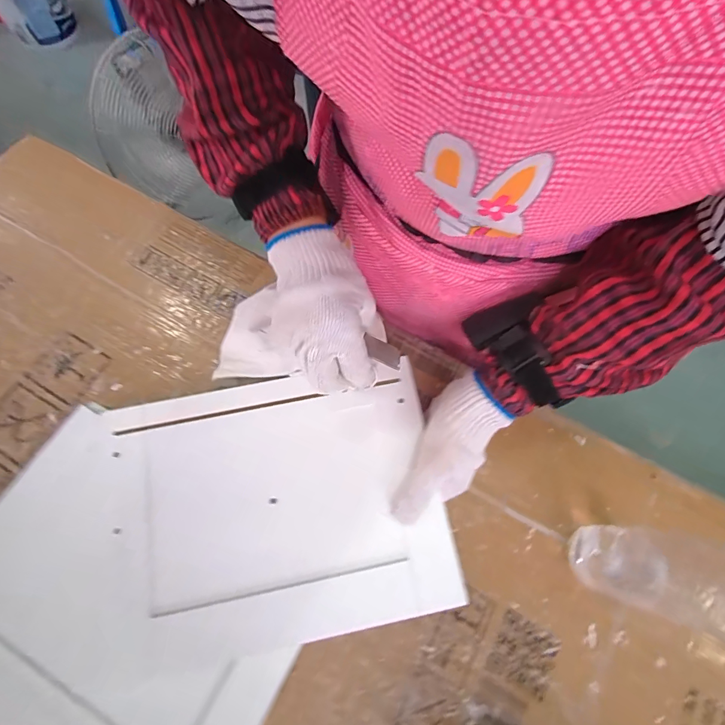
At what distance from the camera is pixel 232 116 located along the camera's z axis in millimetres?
293

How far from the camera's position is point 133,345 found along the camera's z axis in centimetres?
43.3

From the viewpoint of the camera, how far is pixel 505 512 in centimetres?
37.5

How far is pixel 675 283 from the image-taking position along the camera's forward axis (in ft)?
0.788

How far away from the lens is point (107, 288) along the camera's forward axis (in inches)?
18.19

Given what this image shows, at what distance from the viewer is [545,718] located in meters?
0.322

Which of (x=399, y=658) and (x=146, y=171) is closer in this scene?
(x=399, y=658)

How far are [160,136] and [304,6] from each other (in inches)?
47.85

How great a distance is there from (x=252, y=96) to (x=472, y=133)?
0.217m

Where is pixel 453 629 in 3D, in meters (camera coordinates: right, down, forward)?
(0.078, 0.231, 0.345)

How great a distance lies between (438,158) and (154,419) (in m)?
0.325

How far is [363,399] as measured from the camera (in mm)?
378

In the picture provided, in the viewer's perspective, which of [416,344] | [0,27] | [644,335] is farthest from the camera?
[0,27]

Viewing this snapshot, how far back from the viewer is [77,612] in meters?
0.307

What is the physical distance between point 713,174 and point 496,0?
0.410 feet

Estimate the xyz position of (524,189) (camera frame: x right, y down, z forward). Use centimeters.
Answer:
(7.4, -7.9, 18.2)

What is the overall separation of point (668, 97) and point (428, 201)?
0.421 feet

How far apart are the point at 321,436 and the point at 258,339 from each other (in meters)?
0.110

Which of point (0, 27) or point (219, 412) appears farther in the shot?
point (0, 27)

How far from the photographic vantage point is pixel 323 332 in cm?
30.6

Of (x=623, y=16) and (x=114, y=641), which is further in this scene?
(x=114, y=641)

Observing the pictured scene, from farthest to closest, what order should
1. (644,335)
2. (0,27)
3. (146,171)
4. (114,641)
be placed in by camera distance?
(0,27)
(146,171)
(114,641)
(644,335)

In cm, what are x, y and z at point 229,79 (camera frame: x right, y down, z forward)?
(-9.4, -20.0, 28.3)
